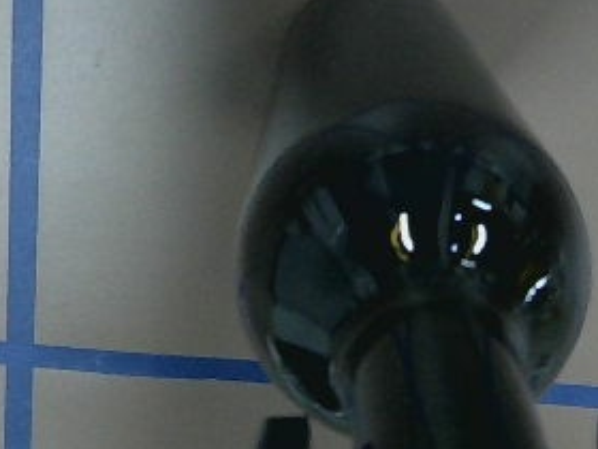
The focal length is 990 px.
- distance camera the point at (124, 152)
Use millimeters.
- 352 mm
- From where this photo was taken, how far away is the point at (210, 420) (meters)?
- 0.40 m
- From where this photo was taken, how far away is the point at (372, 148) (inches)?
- 7 in
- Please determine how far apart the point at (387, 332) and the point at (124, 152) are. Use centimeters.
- 21 cm
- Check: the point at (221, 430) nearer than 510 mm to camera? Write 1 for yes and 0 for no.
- 1
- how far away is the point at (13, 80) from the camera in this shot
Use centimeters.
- 34 cm
